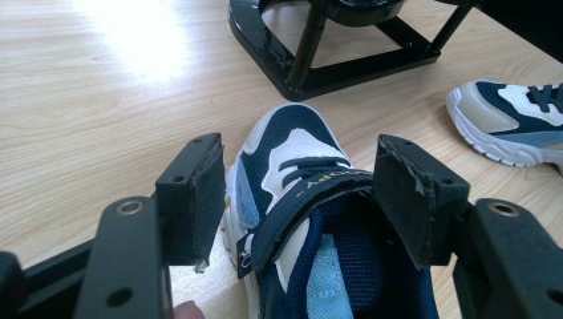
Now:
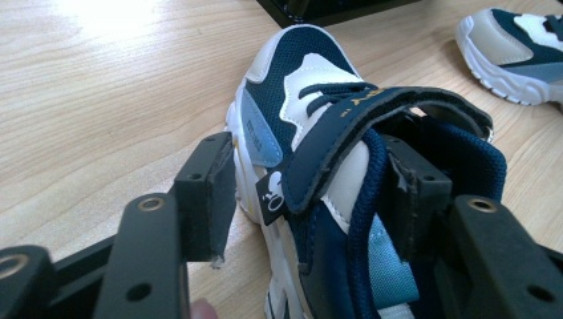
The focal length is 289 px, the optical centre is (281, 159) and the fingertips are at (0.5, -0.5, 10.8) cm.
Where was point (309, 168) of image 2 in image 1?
[268, 237]
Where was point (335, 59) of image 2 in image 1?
[318, 133]
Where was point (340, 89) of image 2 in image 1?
[316, 163]
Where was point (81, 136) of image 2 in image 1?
[107, 191]
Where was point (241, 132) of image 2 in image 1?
[233, 194]
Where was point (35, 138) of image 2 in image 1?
[72, 193]
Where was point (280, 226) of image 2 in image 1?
[253, 280]
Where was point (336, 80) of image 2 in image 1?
[314, 154]
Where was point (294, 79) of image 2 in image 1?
[278, 152]
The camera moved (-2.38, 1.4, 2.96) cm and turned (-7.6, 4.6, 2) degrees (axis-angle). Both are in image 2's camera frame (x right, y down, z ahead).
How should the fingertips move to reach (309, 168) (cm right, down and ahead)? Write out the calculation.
Same point in image 1: (268, 237)
Lens distortion: small
Without the rotation = (268, 237) rotated by (7.6, -4.6, -2) degrees = (247, 198)
Disparity in x = 247 - 309 = -62 px
Pixels from centre = 247 - 281 = -34 px
Depth = (focal length * move right - pixels from centre * move ahead) / disparity = (289 * (-2.38) - (-34) * 2.96) / (-62) = (-687.82 - (-100.64)) / (-62) = -587.18 / (-62) = 9.5 cm
Right of the camera = (x - centre x) * depth / focal length = (309 - 281) * 9.5 / 289 = 0.9 cm
Down from the camera = (y - centre y) * depth / focal length = (168 - 159) * 9.5 / 289 = 0.3 cm
Offset = (right, down, depth) - fingertips = (0.9, 0.3, 9.5) - (0.5, -0.5, 10.8) = (0.4, 0.8, -1.3) cm
Between the fingers? yes
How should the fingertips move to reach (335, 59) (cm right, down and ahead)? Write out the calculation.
Same point in image 1: (318, 133)
Lens distortion: small
Without the rotation = (318, 133) rotated by (7.6, -4.6, -2) degrees = (293, 93)
Disparity in x = 293 - 335 = -42 px
Pixels from centre = 293 - 281 = 12 px
Depth = (focal length * move right - pixels from centre * move ahead) / disparity = (289 * (-2.38) - 12 * 2.96) / (-42) = (-687.82 - 35.52) / (-42) = -723.34 / (-42) = 17.2 cm
Right of the camera = (x - centre x) * depth / focal length = (335 - 281) * 17.2 / 289 = 3.2 cm
Down from the camera = (y - centre y) * depth / focal length = (59 - 159) * 17.2 / 289 = -6.0 cm
Offset = (right, down, depth) - fingertips = (3.2, -6.0, 17.2) - (0.5, -0.5, 10.8) = (2.7, -5.5, 6.4) cm
Between the fingers? no
